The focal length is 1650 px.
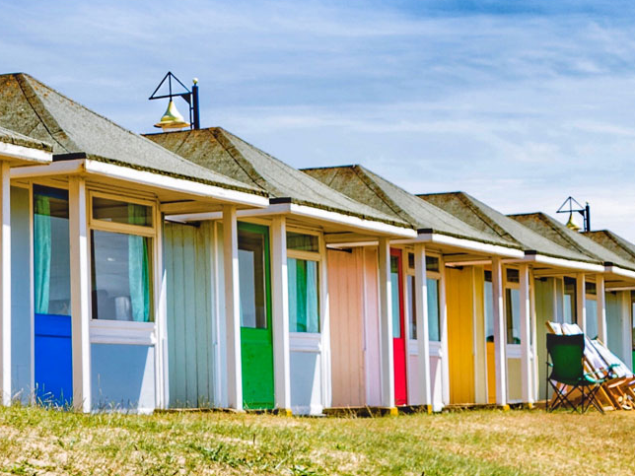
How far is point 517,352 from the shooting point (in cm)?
2857

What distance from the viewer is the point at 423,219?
24193mm

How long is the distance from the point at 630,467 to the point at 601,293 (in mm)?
13874

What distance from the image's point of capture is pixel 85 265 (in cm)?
1675

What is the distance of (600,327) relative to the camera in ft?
102

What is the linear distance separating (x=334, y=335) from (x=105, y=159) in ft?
23.8

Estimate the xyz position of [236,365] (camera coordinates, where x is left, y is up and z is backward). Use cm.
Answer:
(93, -146, -1916)

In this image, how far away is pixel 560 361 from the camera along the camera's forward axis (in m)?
25.0

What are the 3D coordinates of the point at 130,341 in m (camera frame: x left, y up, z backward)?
(2.01, -1.12, -18.05)

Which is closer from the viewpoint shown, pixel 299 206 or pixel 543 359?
pixel 299 206

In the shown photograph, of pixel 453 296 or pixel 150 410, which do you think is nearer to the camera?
pixel 150 410

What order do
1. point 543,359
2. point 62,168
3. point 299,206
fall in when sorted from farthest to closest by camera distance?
point 543,359 > point 299,206 > point 62,168

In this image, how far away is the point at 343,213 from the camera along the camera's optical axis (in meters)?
20.6

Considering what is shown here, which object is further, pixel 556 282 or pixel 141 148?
pixel 556 282

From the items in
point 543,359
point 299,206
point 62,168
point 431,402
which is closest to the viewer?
point 62,168

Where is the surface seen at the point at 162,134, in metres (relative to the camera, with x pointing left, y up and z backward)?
(2.08, 1.40, -22.32)

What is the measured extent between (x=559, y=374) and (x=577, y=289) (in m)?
7.12

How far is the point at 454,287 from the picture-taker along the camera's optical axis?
26.8 meters

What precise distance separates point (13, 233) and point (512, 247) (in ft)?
35.4

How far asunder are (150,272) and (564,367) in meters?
8.73

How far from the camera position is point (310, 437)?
1490cm

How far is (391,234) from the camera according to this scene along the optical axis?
22.3 meters

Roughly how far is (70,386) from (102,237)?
1.65 metres
